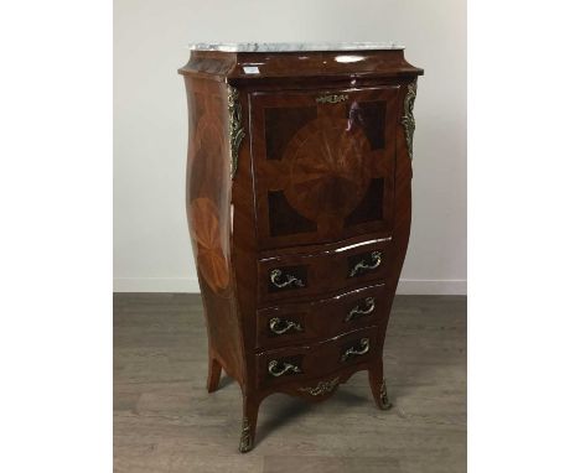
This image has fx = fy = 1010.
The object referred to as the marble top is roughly 65 cm long.
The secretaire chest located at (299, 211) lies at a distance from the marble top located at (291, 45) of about 52 cm.
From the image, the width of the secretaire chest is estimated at 71 cm.
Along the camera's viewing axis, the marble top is 309 cm out.
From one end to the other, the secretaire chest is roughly 131 cm.
